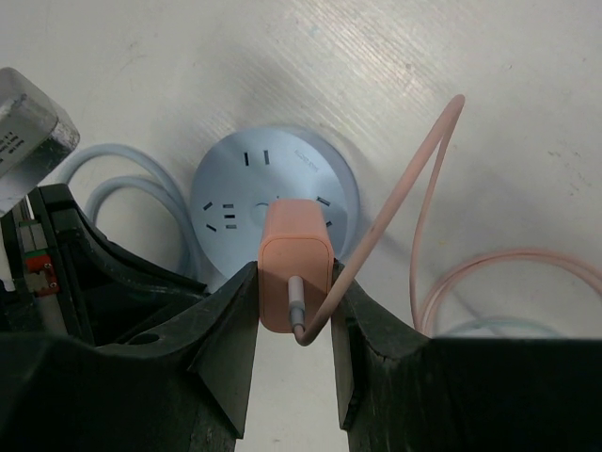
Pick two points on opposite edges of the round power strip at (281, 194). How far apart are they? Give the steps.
Real size ~ 10.3 cm
Edge pixels: (190, 211), (355, 182)
Apparent size = sqrt((355 - 190)**2 + (211 - 182)**2) = 168 px
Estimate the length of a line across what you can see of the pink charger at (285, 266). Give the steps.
Real size ~ 2.6 cm
Edge pixels: (259, 266), (332, 266)
Apparent size = 332 - 259 = 73 px
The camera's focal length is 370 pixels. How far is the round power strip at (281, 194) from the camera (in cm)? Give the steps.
Depth = focal length * real size / apparent size = 370 * 10.3 / 168 = 22.7 cm
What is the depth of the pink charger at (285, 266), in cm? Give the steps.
Depth = focal length * real size / apparent size = 370 * 2.6 / 73 = 13.2 cm
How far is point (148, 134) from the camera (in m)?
0.259
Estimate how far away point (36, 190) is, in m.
0.170
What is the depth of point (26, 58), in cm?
27.5
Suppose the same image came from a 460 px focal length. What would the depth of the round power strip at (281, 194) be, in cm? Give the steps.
Depth = focal length * real size / apparent size = 460 * 10.3 / 168 = 28.2 cm
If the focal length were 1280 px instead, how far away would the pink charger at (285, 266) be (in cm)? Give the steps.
Depth = focal length * real size / apparent size = 1280 * 2.6 / 73 = 45.6 cm
